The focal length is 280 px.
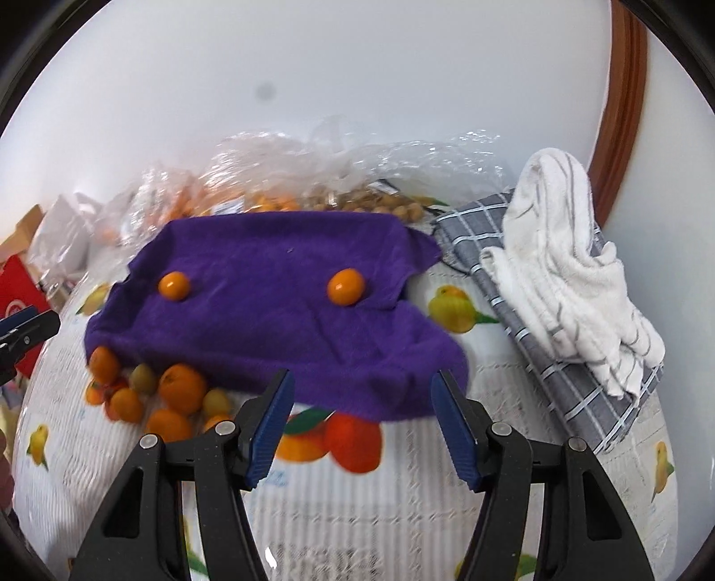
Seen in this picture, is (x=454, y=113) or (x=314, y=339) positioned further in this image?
(x=454, y=113)

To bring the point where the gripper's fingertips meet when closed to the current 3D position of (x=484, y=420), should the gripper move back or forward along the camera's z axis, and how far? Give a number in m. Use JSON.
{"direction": "back", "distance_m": 0.051}

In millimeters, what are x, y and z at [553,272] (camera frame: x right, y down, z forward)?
(178, -30, 211)

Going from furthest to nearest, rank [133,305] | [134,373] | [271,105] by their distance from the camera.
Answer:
[271,105]
[133,305]
[134,373]

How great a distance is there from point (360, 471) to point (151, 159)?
0.603m

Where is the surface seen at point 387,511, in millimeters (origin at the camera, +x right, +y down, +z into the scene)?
(16, 141, 148)

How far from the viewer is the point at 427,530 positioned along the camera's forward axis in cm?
13.6

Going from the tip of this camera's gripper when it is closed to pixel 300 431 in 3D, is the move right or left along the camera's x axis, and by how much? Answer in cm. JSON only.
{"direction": "left", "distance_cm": 4.8}

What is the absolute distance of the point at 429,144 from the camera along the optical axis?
27.1cm

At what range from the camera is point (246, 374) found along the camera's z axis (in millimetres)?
187

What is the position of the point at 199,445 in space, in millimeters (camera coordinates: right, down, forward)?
(-47, 41, 61)

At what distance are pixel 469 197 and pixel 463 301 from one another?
6.83 inches

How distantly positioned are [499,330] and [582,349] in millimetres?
89

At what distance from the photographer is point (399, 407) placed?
0.189 m

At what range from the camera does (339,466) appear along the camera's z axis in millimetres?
170

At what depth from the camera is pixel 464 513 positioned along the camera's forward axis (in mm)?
143

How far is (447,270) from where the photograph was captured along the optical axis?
309mm

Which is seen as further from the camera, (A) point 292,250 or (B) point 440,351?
(A) point 292,250

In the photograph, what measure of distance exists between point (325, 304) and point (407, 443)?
0.478ft

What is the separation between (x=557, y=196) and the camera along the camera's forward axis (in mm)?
207

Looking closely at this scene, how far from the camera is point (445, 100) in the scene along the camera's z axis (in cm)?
31.6

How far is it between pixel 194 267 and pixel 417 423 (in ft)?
1.001

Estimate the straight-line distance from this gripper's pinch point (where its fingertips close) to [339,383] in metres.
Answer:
0.060

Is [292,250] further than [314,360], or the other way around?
[292,250]

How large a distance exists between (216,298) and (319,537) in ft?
0.799

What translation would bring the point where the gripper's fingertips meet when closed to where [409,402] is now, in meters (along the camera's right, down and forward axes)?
(0.032, 0.035, 0.060)

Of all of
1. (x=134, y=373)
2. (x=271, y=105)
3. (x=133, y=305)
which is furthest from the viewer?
(x=271, y=105)
